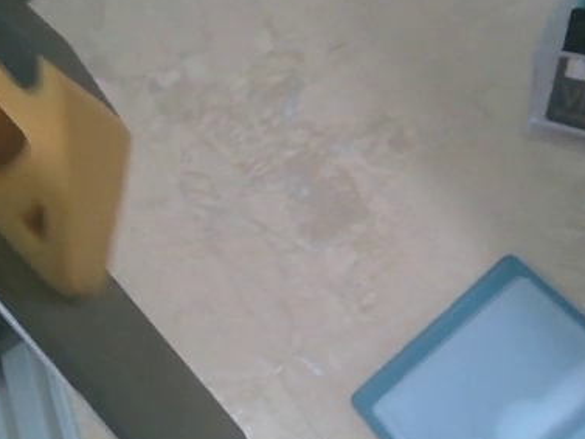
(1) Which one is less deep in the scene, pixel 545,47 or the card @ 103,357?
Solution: card @ 103,357
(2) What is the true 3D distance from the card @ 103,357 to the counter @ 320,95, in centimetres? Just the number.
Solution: 31.5
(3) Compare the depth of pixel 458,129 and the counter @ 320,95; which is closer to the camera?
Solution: pixel 458,129
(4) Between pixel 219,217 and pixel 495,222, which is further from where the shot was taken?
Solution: pixel 219,217
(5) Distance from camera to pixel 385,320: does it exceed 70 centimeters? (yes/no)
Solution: no
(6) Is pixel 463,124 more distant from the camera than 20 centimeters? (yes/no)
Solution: yes
